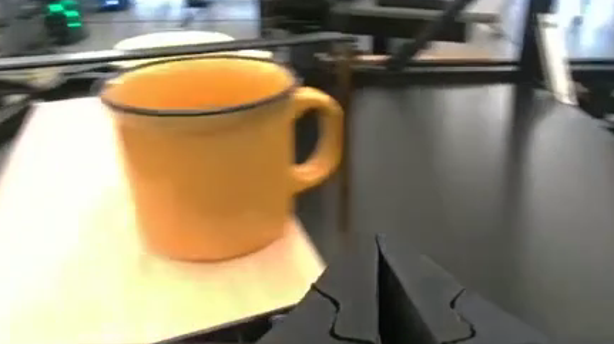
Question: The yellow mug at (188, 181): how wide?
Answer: 13.8 cm

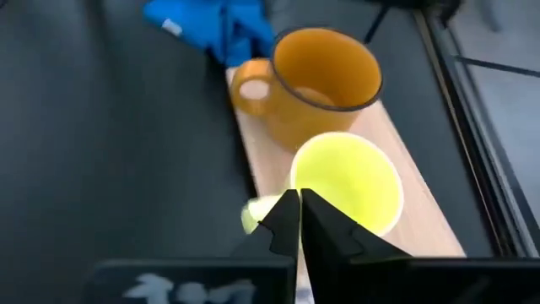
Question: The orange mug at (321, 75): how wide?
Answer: 12.6 cm

